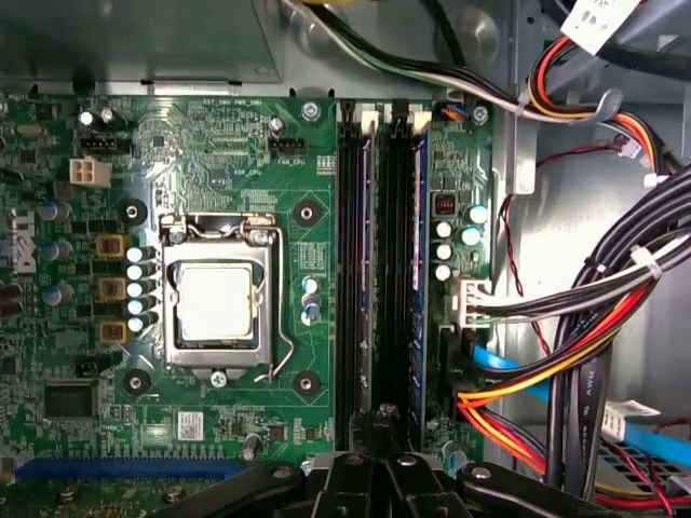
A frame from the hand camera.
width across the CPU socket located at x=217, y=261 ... 4.5 cm
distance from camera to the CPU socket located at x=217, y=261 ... 18.1 cm
